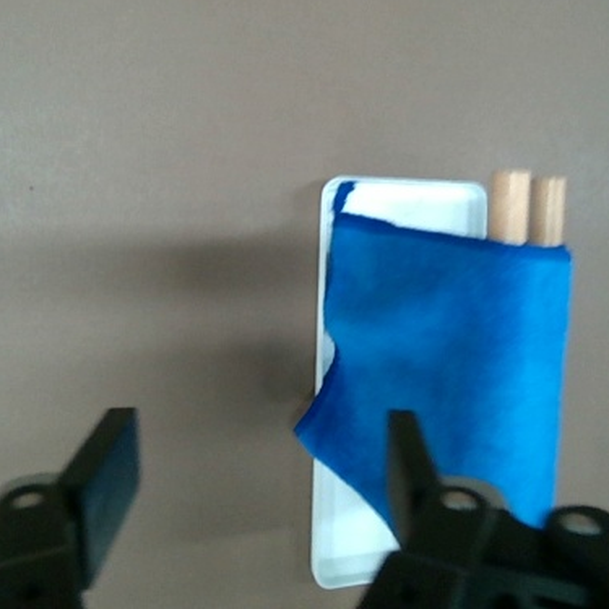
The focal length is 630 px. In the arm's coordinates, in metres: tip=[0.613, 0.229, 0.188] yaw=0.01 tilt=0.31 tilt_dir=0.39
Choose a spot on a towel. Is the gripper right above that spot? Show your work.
Towel: pixel (449, 325)
Going straight down, the gripper lands at: (185, 348)
Error right in the picture ≈ 0.100 m
Error up in the picture ≈ 0.021 m
Picture right, in the arm's axes = (cos(yaw), sin(yaw)) = (cos(0.01), sin(0.01)) = (1.000, 0.010)
Picture up, in the arm's axes = (-sin(yaw), cos(yaw)) = (-0.010, 1.000)
Move = error right × picture right + error up × picture up = 0.100 × (1.000, 0.010) + 0.021 × (-0.010, 1.000) = (0.100, 0.022) m
Target = tip + move = (0.613, 0.229) + (0.100, 0.022) = (0.713, 0.251) m
Length of the move = √(0.100² + 0.022²) = 0.102 m
Lined up (within 0.02 m)? 0.102 ≥ 0.02, so no
